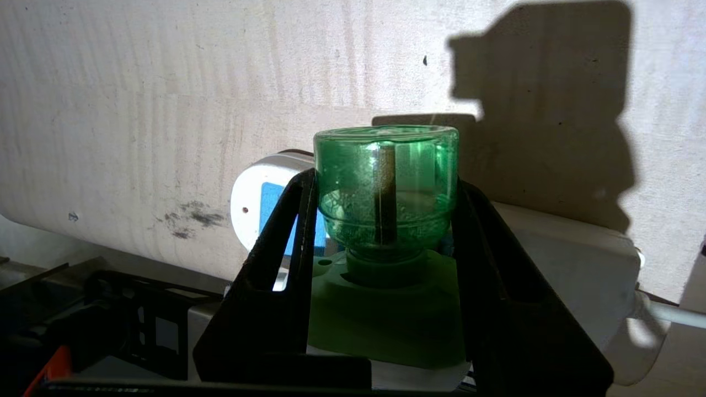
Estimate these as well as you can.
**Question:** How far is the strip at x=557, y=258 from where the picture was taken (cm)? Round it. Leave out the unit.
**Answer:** 13

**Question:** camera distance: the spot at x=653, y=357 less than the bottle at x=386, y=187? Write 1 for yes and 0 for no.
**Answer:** 0

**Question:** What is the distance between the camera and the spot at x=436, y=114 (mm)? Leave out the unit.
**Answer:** 155

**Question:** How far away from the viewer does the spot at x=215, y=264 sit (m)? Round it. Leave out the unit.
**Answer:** 0.23

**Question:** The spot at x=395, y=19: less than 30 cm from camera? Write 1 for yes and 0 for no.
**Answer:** 1

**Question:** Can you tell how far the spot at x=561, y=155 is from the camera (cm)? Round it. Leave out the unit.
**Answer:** 14

